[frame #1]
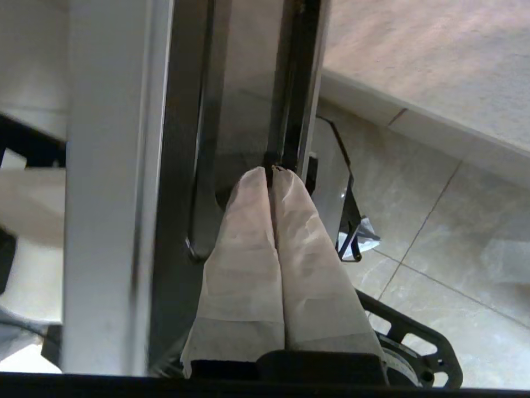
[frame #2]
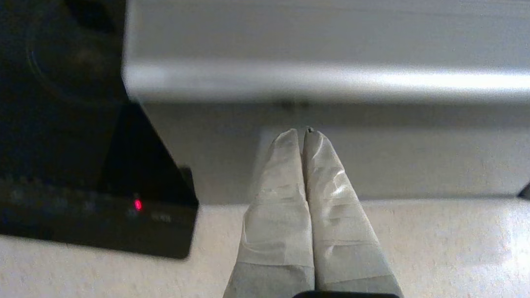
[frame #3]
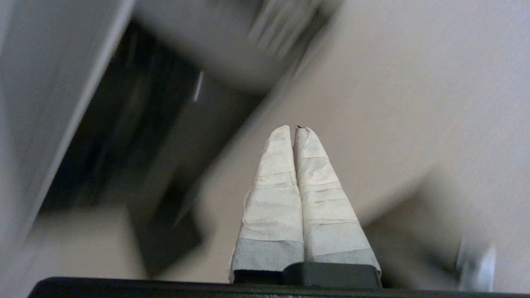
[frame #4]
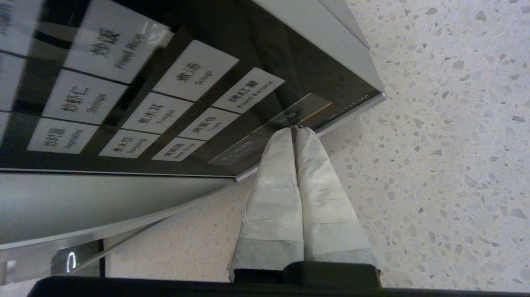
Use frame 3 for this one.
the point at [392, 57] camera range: 35.0 centimetres
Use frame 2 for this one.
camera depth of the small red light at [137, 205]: 32.0 centimetres
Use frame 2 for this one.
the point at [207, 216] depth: 33.1 centimetres
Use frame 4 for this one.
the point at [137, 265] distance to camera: 32.6 centimetres
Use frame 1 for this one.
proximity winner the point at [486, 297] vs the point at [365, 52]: the point at [365, 52]
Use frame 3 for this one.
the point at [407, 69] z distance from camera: 34.0 centimetres
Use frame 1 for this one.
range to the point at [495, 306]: 106.1 centimetres
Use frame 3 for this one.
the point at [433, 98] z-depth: 32.5 centimetres
